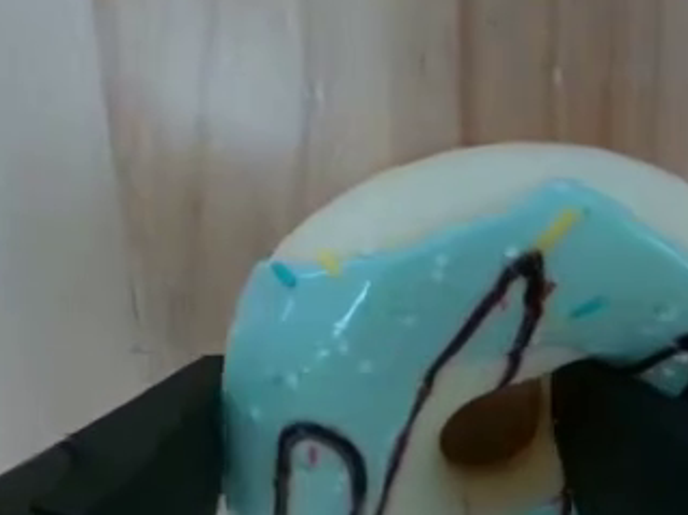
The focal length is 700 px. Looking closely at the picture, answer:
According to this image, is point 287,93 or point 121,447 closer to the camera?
point 121,447

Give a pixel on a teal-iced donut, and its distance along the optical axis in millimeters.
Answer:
[503,328], 85 millimeters

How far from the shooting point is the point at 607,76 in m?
0.095

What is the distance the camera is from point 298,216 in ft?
0.339

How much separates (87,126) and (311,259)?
0.139 ft

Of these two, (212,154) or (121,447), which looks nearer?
(121,447)

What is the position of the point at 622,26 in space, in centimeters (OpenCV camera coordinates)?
(3.7, -3.0, 9.3)

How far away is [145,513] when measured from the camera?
70 mm

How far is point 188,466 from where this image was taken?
0.083 metres

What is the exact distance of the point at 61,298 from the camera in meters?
0.110

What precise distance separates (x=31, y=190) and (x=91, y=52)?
0.91 inches

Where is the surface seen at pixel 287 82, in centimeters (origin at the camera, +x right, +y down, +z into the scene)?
(-0.8, -2.4, 9.8)

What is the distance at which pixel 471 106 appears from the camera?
97 mm

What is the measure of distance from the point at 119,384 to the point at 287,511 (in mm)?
40

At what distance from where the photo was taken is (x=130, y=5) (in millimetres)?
96

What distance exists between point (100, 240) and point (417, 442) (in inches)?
2.22

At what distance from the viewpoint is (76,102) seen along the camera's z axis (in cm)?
10.1
